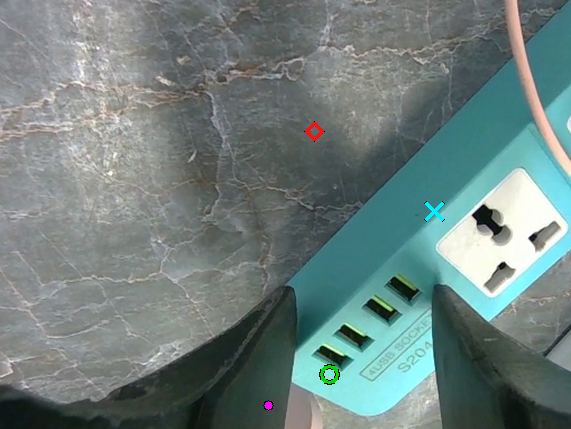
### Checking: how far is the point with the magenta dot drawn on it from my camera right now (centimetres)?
~10.3 centimetres.

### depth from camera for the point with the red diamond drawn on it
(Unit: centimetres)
~14.7 centimetres.

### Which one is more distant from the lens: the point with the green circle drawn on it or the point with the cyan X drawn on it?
The point with the green circle drawn on it.

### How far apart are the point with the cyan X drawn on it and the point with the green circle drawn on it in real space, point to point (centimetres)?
~6.3 centimetres.

